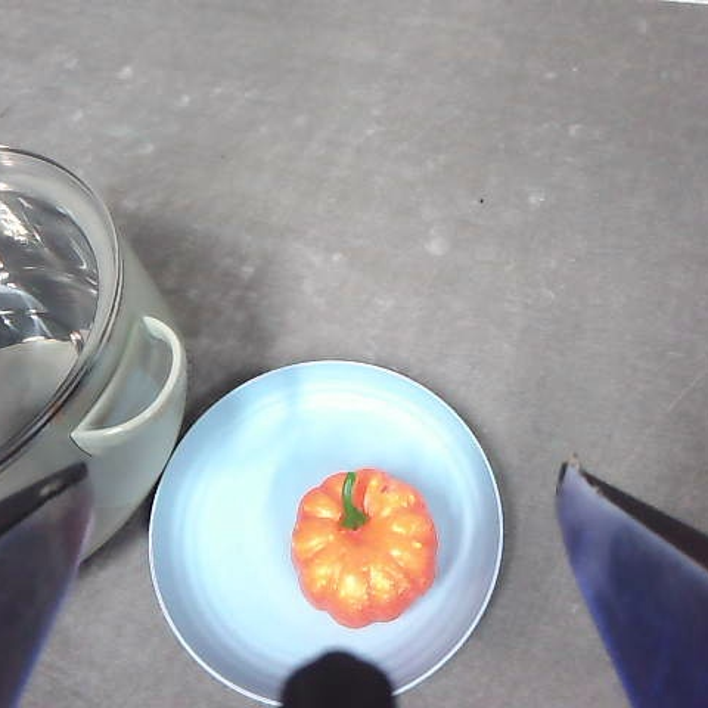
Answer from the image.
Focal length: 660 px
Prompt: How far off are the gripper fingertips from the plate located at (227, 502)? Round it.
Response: 29cm

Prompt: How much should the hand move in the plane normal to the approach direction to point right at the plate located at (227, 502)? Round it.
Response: left: 6cm and down: 16cm

